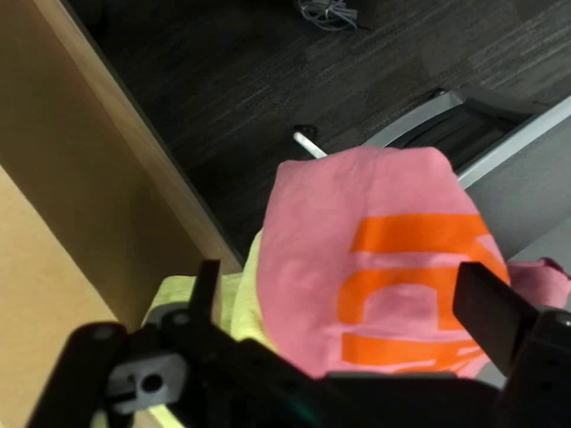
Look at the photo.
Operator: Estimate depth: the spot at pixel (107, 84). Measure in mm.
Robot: 550 millimeters.
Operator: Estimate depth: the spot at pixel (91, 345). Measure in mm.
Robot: 100 millimeters.
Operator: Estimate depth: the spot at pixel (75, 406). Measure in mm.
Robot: 82 millimeters.
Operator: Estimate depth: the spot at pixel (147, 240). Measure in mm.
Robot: 477 millimeters.
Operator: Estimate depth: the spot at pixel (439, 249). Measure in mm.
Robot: 220 millimeters.
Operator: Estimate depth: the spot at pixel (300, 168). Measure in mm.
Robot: 333 millimeters.
